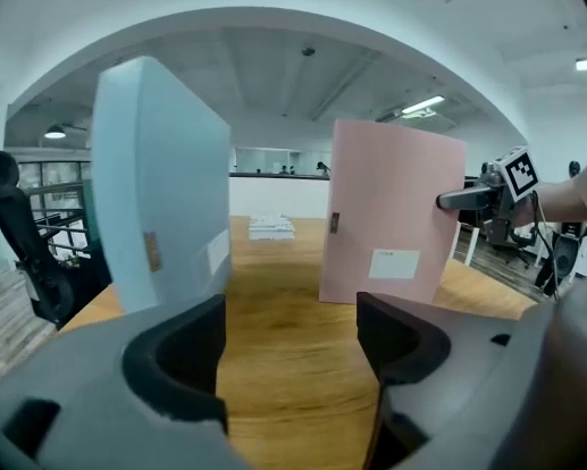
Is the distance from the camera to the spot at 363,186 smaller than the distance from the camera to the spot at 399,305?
nope

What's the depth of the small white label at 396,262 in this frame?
About 26.8cm.

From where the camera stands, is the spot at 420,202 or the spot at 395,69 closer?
That would be the spot at 420,202.

